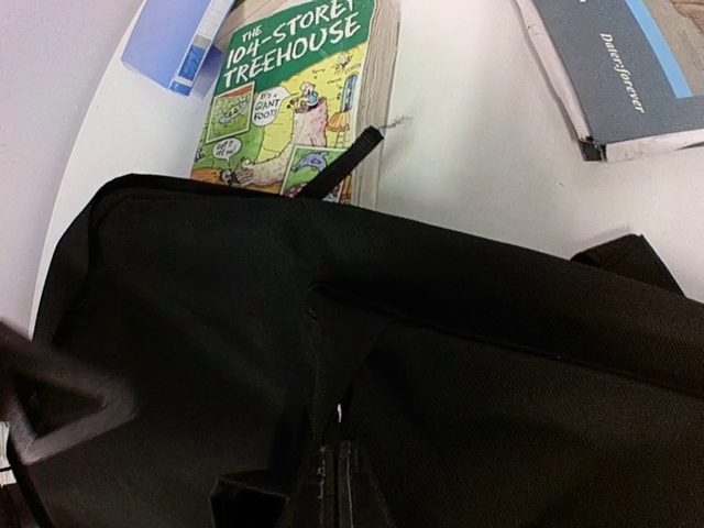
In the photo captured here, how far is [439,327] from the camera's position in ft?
0.430

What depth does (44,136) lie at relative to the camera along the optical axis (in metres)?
0.368

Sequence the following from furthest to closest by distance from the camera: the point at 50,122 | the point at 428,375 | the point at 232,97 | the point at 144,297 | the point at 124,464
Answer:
the point at 50,122
the point at 232,97
the point at 144,297
the point at 124,464
the point at 428,375

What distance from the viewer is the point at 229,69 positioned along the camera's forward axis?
9.57 inches

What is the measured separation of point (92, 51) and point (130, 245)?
16.19 inches

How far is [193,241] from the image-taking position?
17.0 cm

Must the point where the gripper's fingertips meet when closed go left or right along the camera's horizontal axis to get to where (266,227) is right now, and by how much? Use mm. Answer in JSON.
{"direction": "left", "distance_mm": 34}

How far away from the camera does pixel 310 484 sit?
0.071 meters

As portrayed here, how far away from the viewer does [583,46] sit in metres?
0.139

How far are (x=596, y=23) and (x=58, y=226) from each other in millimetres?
550

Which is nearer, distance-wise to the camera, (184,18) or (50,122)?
(184,18)

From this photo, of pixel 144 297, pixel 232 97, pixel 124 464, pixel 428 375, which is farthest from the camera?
pixel 232 97

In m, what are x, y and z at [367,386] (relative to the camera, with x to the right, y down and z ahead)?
(0.008, 0.044, 0.131)

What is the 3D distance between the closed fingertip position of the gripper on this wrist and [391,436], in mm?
33

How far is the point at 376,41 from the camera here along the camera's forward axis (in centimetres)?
18.8

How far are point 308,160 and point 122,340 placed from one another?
14.7 centimetres

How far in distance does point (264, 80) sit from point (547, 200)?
18.4 cm

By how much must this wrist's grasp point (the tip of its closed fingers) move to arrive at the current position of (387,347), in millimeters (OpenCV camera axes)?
(13, -22, 38)

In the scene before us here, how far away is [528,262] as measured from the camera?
0.121 metres

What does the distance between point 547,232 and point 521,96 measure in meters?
0.078

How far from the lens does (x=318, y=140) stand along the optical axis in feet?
0.643

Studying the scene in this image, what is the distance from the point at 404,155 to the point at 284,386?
13.7 centimetres

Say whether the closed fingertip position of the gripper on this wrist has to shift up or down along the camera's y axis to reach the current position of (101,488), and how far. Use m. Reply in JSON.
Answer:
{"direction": "down", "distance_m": 0.071}

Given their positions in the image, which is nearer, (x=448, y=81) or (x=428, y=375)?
(x=428, y=375)

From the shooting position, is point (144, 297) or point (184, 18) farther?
point (184, 18)

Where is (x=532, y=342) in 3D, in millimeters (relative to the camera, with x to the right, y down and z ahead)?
(66, 27, 120)

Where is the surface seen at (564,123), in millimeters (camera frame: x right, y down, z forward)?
(117, -75, 168)
